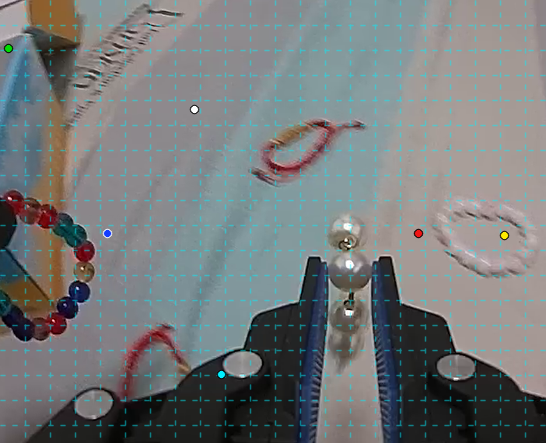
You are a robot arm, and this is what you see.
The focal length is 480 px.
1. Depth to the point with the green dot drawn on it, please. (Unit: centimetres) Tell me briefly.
That's 38.4 centimeters.
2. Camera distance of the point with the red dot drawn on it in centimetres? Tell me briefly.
Roughly 33.9 centimeters from the viewpoint.
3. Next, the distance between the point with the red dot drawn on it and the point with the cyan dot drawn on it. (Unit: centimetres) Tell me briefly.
28.5 centimeters
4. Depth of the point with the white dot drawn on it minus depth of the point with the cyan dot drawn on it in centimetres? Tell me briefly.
by 38.6 centimeters
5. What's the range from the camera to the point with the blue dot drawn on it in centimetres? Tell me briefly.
About 37.6 centimeters.
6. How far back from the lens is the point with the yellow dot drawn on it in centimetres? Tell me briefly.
About 32.5 centimeters.
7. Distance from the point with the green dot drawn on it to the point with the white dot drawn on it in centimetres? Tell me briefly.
Somewhere around 20.0 centimeters.
